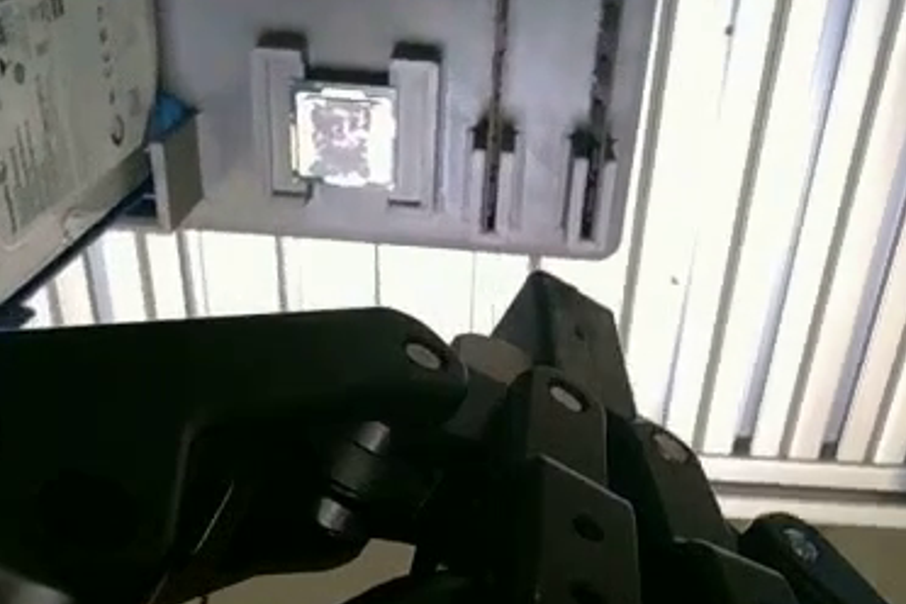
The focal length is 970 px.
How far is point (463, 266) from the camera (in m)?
0.385
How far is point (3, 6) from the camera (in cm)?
23.5
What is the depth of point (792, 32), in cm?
33.8
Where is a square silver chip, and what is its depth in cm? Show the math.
Pixel: (344, 125)
Endpoints: (292, 132), (394, 137)
Span in the image = √((394 − 292)² + (137 − 132)²) = 102 px
Actual span ≈ 3.6 cm
Distance = focal length × actual span / span in the image = 970 × 3.6 / 102 = 34.2 cm
